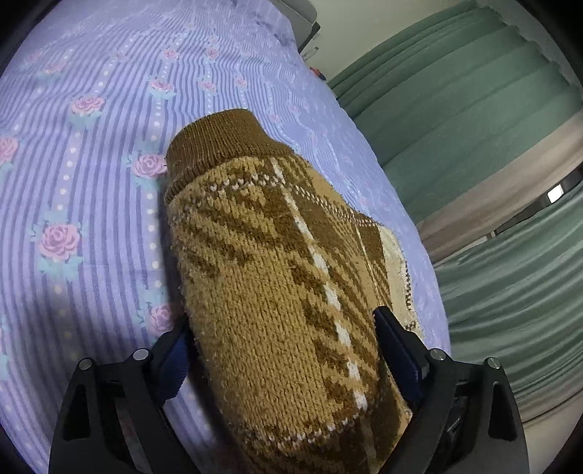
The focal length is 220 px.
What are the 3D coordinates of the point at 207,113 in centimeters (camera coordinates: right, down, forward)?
(-7.0, -11.3, 15.6)

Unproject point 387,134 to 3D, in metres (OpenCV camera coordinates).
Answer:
(0.679, -0.788, 1.319)

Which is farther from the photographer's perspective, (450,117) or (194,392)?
(450,117)

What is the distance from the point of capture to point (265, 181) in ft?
0.285

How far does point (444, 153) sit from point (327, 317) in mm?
1517

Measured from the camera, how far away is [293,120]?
27.8 cm

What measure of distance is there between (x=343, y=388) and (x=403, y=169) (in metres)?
1.507

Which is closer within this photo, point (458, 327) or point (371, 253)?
point (371, 253)

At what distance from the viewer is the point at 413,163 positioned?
1216 mm

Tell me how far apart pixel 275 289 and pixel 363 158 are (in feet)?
1.682

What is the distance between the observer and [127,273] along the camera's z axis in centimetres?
8.0

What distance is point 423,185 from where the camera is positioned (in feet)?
3.905

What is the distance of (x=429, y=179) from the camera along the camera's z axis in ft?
3.808

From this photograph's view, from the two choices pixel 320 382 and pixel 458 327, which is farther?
pixel 458 327

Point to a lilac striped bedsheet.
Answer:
(91,204)

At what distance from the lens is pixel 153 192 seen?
3.92 inches

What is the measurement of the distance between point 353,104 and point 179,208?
6.055ft

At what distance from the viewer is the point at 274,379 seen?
0.205ft
